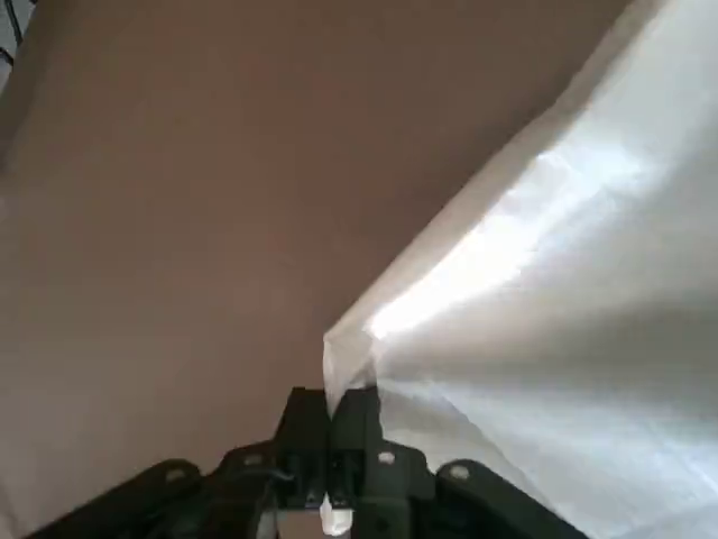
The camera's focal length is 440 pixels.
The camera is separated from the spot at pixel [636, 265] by 12.6 cm.
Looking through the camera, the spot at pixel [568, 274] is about 13.4 cm away.
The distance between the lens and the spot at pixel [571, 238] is 13.0 cm.
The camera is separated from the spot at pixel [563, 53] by 12.0 cm.
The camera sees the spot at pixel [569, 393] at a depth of 14.2 cm.
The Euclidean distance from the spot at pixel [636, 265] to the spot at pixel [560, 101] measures 5.2 cm.
